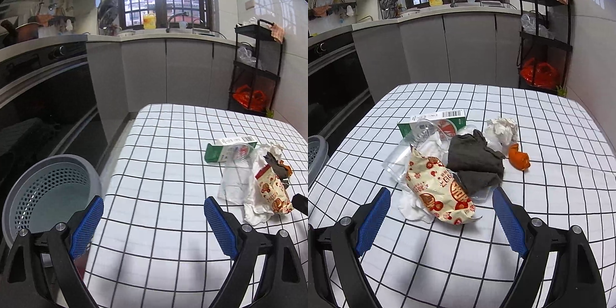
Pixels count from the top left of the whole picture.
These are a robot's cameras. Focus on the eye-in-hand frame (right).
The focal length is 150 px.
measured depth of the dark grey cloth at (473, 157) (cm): 20
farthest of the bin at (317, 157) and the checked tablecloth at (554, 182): bin
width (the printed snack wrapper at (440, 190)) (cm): 5
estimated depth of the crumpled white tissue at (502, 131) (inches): 9
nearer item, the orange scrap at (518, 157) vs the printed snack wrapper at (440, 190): printed snack wrapper
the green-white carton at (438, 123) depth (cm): 27
